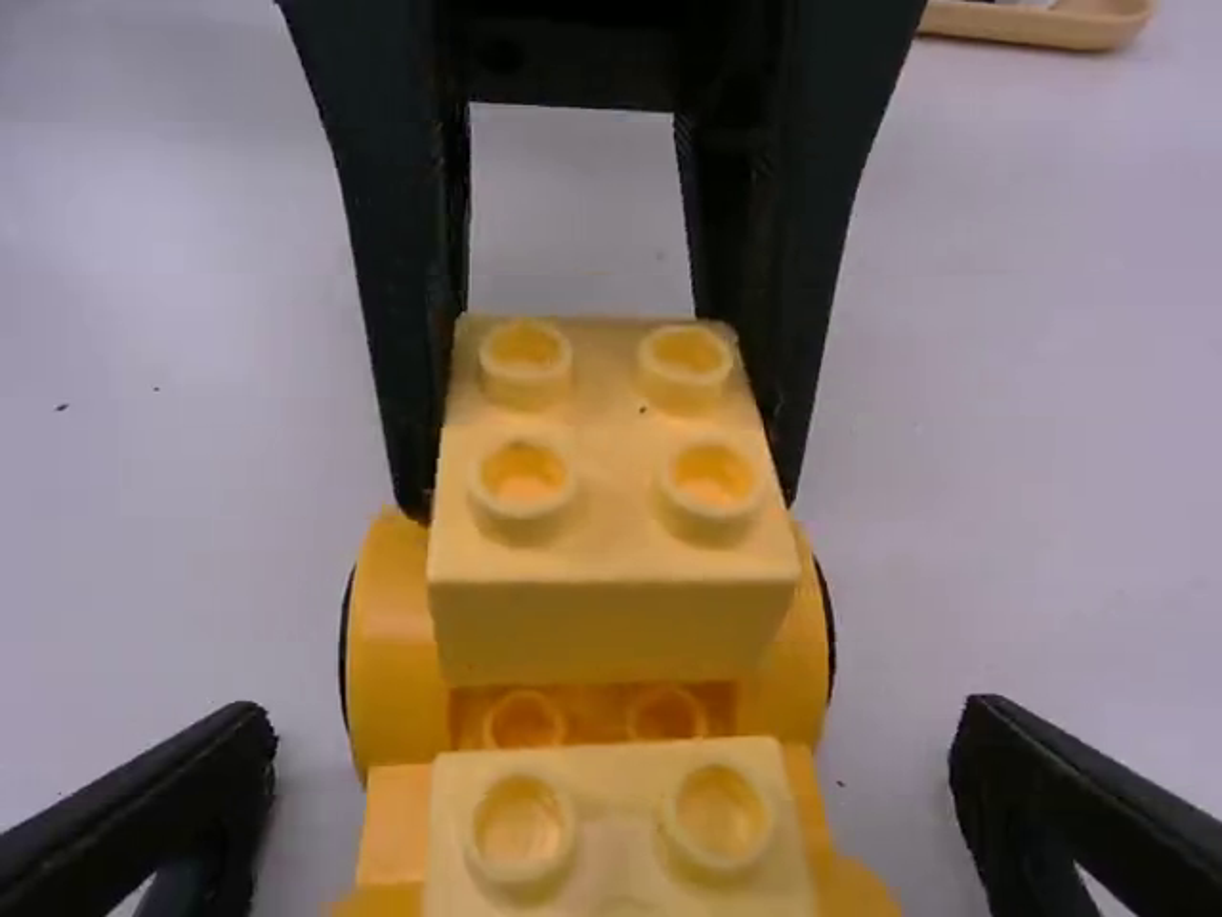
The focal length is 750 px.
the block located at [613, 535] width (centimeters): 3.2
sensor-to-block located at [613, 535] distance (centimeters): 6.6
